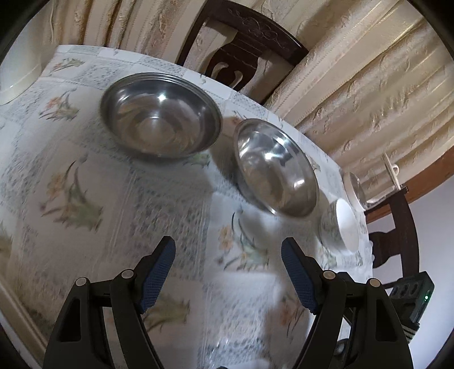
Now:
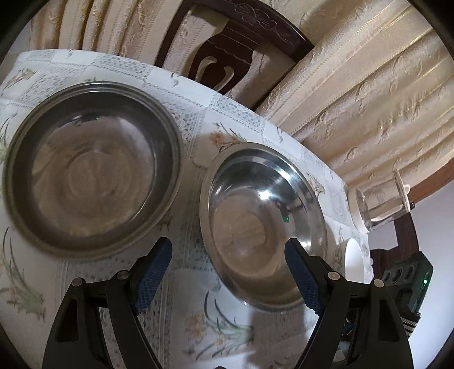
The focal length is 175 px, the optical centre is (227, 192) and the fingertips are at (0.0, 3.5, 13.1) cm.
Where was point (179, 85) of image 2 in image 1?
[206, 83]
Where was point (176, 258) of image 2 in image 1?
[213, 186]
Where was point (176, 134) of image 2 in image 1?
[216, 110]
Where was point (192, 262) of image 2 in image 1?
[223, 190]
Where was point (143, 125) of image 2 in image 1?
[191, 103]
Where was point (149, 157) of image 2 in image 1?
[197, 123]
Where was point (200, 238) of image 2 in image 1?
[228, 175]
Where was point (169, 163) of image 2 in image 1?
[213, 127]
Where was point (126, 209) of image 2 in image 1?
[181, 151]
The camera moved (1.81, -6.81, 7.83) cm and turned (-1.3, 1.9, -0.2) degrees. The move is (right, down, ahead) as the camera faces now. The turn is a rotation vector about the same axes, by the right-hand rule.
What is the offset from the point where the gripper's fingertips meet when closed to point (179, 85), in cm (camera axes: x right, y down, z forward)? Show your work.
Same point in image 1: (206, 83)
Lens distortion: too large to triangulate
Estimated depth ≈ 20.8 cm
Right of the camera ≈ -6.8 cm
Down from the camera ≈ -15.1 cm
From the fingertips = (right, down, depth) - fingertips = (-6.8, -15.1, 20.8) - (0.0, 3.5, 13.1) = (-6.8, -18.6, 7.7) cm
Would closing now pinch that exact spot? no
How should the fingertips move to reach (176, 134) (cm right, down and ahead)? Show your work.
Same point in image 1: (216, 110)
Lens distortion: small
With the camera's turn undone = (216, 110) rotated by (1.3, -1.9, 0.2) degrees = (210, 105)
Disparity in x = 210 - 176 = 34 px
Pixels from centre = 210 - 227 = -17 px
Depth = (focal length × move right - pixels from centre × move ahead) / disparity = (175 × 1.81 - (-17) × 7.83) / 34 = (316.75 - (-133.11)) / 34 = 449.86 / 34 = 13.2 cm
Right of the camera ≈ -4.2 cm
Down from the camera ≈ -4.7 cm
From the fingertips = (right, down, depth) - fingertips = (-4.2, -4.7, 13.2) - (0.0, 3.5, 13.1) = (-4.2, -8.2, 0.1) cm
Would closing now pinch that exact spot? no
